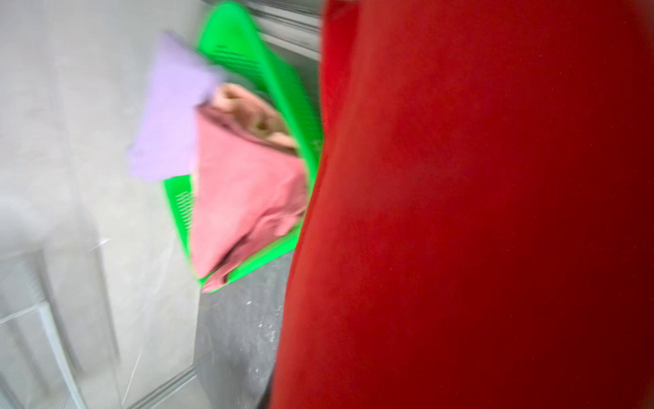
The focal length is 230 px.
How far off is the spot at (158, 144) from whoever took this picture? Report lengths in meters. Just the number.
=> 0.310
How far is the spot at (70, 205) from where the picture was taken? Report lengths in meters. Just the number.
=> 0.382
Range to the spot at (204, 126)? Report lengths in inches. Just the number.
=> 10.4
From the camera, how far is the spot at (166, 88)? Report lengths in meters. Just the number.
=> 0.267
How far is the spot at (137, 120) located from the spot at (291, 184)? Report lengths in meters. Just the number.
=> 0.307
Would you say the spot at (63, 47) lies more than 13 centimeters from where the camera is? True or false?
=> true
